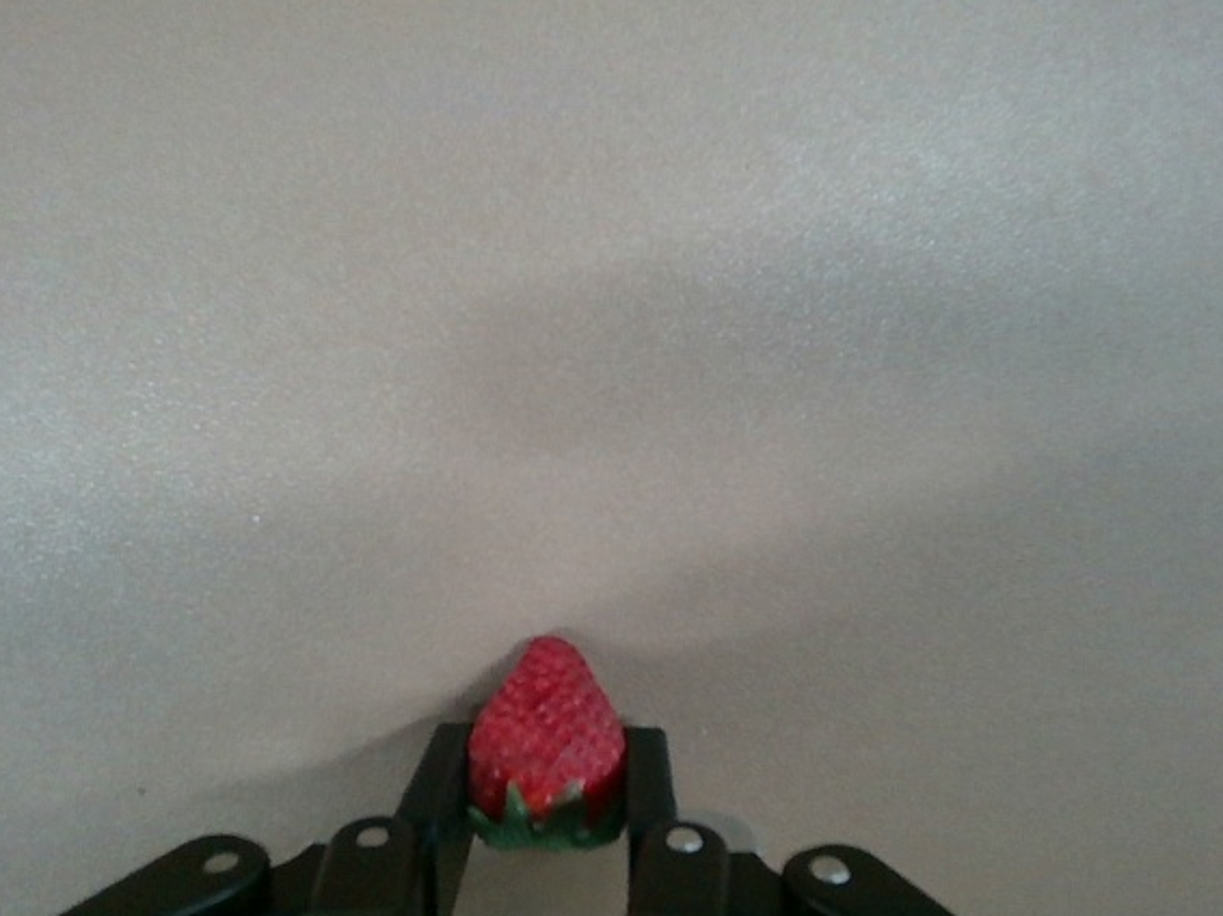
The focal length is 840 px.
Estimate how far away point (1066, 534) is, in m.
0.17
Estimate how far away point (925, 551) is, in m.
0.17
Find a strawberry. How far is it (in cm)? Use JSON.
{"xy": [547, 750], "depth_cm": 14.0}
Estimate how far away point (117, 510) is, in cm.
14.9
